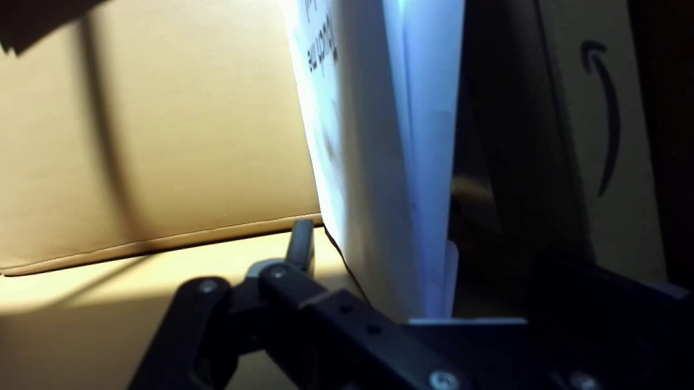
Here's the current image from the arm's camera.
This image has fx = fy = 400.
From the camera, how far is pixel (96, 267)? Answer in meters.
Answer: 0.393 meters
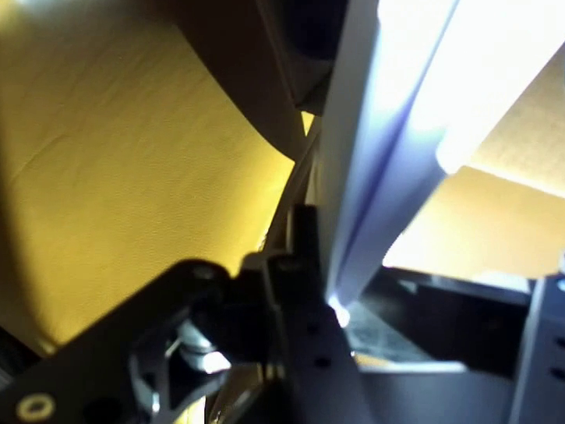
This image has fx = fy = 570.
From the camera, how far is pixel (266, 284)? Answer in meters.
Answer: 0.121 meters
